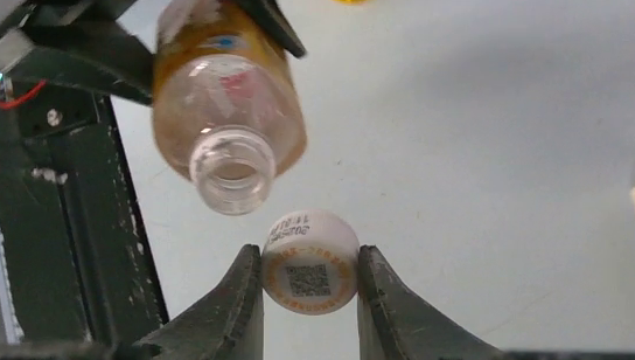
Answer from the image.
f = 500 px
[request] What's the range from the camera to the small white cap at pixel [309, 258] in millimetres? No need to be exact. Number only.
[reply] 135
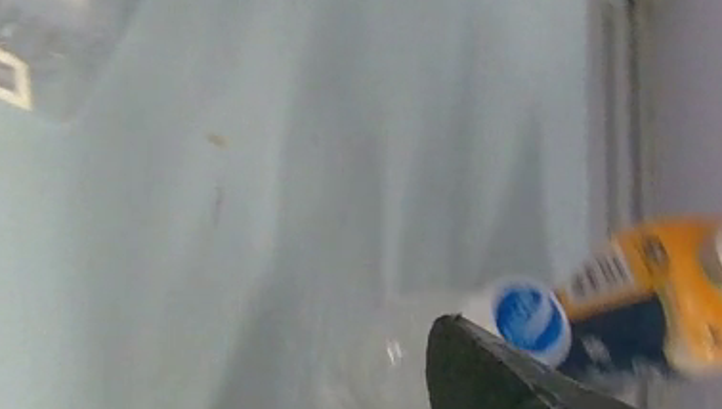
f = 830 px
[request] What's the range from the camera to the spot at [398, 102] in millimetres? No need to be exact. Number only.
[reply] 566
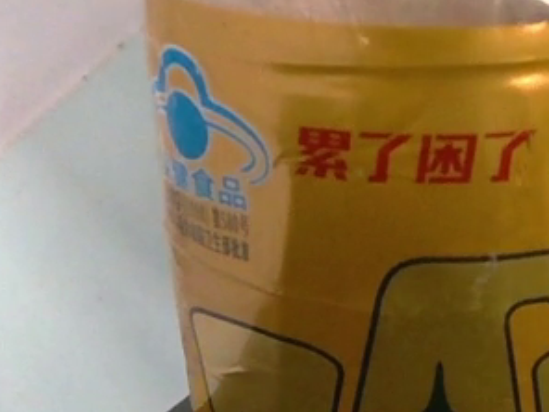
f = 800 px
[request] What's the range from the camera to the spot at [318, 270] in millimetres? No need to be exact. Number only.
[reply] 76
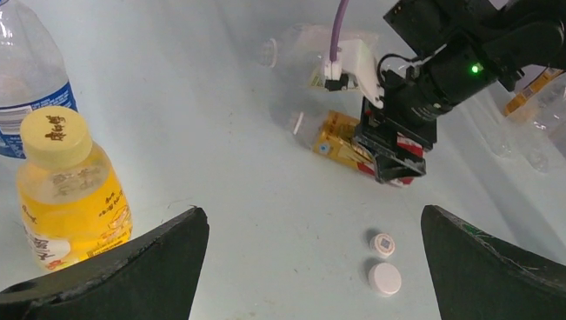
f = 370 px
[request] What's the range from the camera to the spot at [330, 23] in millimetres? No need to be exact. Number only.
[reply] 695
